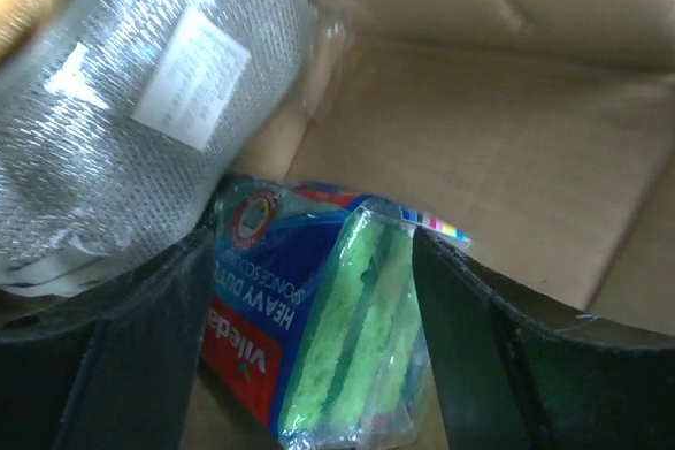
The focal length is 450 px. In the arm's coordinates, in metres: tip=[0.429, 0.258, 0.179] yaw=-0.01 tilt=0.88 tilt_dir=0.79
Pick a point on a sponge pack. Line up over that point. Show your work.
Sponge pack: pixel (315, 341)
Spot straight below the gripper: (311, 235)
Gap right in the picture ≈ -0.013 m
Gap up in the picture ≈ -0.025 m
Picture right, in the arm's axes = (cos(yaw), sin(yaw)) = (cos(-0.01), sin(-0.01)) = (1.000, -0.010)
Picture up, in the arm's axes = (-sin(yaw), cos(yaw)) = (0.010, 1.000)
Move = gap right × picture right + gap up × picture up = -0.013 × (1.000, -0.010) + (-0.025) × (0.010, 1.000) = (-0.013, -0.025) m
Target = tip + move = (0.429, 0.258) + (-0.013, -0.025) = (0.416, 0.233) m
Length of the move = √((-0.013)² + (-0.025)²) = 0.028 m
Already lined up (within 0.02 m)? 0.028 ≥ 0.02, so no
